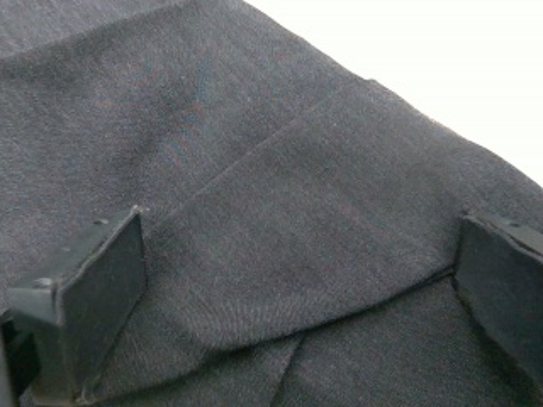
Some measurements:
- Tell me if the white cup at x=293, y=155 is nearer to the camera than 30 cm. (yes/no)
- No white cup in view, so I can't say.
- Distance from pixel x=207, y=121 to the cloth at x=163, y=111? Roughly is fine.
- Estimated: 2 cm.
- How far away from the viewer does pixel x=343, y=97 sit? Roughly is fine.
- Roughly 12 cm.
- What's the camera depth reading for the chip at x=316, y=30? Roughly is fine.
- I can't spot any chip.
